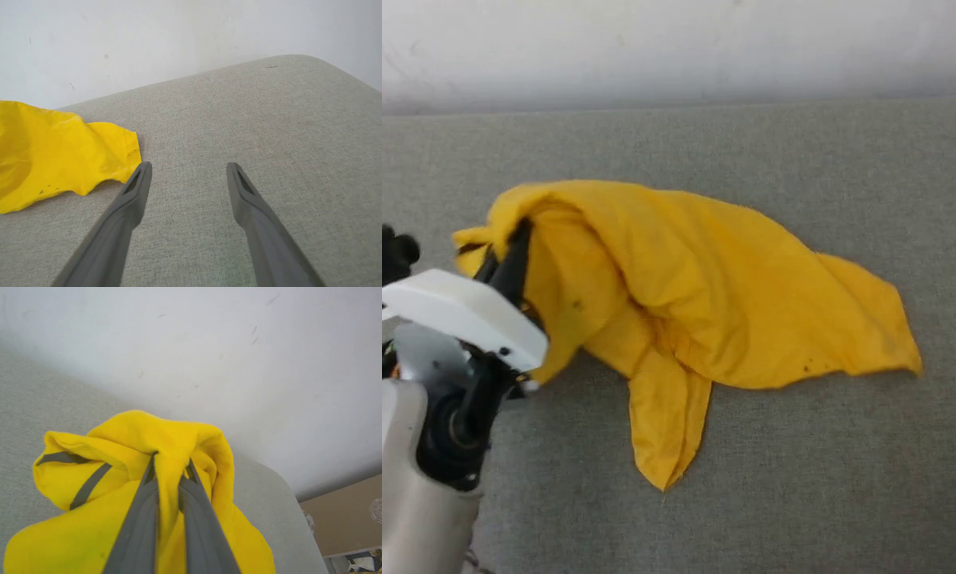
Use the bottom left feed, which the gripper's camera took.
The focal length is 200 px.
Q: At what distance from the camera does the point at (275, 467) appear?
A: 83.7 centimetres or so.
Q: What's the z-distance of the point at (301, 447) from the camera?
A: That's 74.3 centimetres.
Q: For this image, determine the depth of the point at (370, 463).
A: 88.0 centimetres or so.
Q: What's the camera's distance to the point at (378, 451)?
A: It's roughly 80.7 centimetres from the lens.
